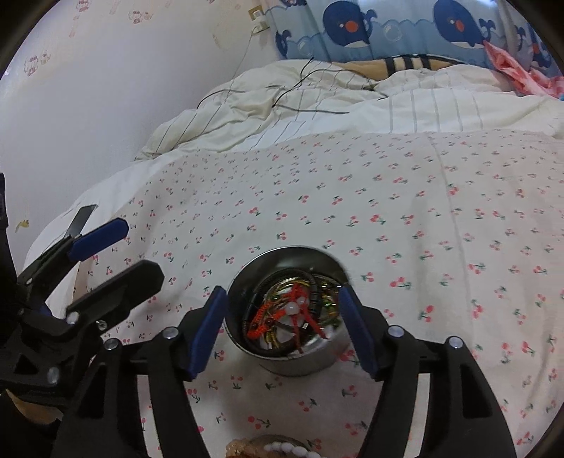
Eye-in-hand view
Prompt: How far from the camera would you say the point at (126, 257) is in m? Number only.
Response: 0.322

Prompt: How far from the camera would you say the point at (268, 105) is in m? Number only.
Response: 0.629

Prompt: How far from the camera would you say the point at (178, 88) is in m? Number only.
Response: 0.669

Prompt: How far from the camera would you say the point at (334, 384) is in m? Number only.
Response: 0.128

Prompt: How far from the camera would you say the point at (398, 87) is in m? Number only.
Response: 0.483

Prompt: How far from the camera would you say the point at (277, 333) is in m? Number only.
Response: 0.156

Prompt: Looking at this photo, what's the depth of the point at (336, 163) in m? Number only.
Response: 0.326

